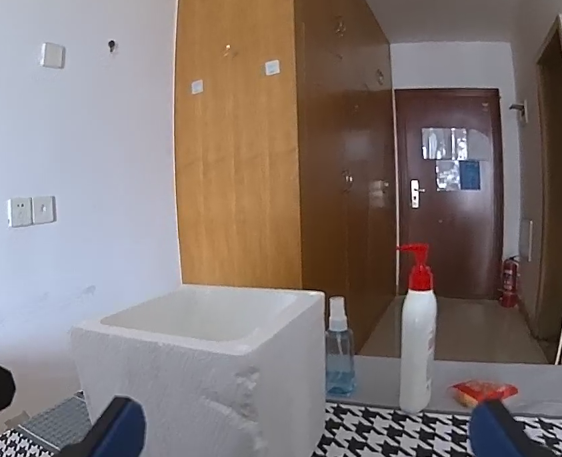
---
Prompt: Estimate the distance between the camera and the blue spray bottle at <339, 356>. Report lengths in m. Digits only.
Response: 0.50

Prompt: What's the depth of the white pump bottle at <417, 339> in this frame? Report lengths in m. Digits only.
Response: 0.42

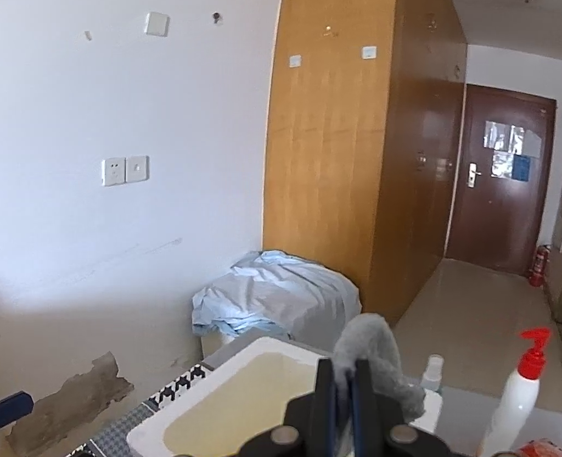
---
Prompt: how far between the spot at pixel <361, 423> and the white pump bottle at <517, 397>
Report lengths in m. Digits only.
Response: 0.29

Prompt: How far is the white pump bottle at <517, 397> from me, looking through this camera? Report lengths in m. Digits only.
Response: 0.24

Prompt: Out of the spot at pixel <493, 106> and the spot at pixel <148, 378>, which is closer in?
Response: spot at pixel <148, 378>

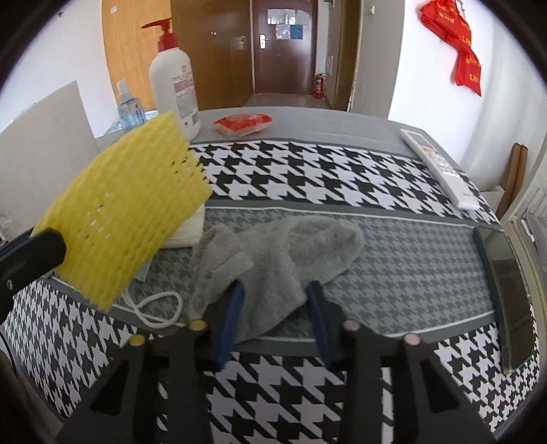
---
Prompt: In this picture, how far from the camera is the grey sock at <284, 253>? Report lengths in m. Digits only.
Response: 0.12

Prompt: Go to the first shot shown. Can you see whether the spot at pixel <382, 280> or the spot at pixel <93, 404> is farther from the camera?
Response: spot at pixel <382, 280>

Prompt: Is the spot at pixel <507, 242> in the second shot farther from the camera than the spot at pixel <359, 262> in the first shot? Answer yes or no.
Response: Yes

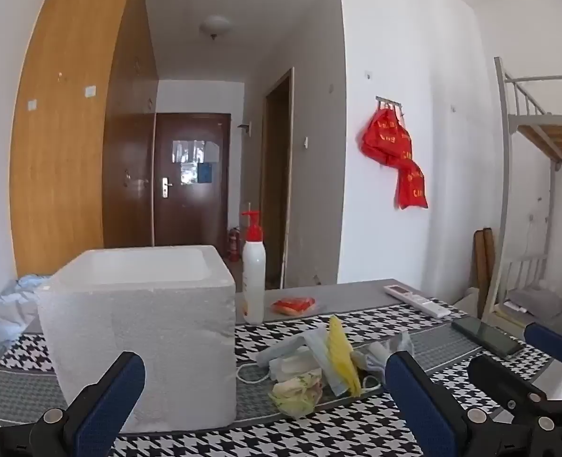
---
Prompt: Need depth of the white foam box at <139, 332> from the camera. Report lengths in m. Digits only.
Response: 0.20

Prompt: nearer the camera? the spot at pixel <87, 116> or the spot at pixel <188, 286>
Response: spot at pixel <188, 286>

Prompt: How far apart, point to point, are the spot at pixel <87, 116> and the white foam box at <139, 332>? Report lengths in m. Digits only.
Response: 1.45

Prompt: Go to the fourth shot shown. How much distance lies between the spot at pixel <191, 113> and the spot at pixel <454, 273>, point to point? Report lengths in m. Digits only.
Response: 3.61

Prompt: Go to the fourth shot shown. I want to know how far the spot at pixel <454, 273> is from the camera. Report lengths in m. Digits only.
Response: 1.99

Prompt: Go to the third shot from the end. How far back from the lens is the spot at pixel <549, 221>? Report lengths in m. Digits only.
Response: 2.74

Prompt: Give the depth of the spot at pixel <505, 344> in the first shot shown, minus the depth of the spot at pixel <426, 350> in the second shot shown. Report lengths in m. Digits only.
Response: 0.66

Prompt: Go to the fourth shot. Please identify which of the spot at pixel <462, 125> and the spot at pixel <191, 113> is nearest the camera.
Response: spot at pixel <462, 125>

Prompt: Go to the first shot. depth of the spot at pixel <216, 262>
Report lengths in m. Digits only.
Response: 1.75

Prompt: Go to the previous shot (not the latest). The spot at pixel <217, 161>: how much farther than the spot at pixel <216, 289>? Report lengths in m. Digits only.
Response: 0.12

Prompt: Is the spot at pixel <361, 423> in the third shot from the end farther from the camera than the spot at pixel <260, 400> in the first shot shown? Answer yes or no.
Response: No

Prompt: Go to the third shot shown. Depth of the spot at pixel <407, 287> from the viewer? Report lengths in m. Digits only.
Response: 0.13

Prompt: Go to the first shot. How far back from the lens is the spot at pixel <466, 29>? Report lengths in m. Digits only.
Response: 3.16

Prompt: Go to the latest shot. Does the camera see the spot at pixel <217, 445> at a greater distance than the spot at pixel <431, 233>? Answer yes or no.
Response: No

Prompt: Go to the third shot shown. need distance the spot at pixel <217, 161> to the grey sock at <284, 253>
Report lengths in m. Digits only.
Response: 0.16

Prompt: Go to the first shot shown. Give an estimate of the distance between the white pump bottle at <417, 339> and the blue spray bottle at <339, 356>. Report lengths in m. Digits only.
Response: 0.11

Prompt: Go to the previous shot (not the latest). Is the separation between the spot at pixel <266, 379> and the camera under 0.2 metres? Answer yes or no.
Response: Yes

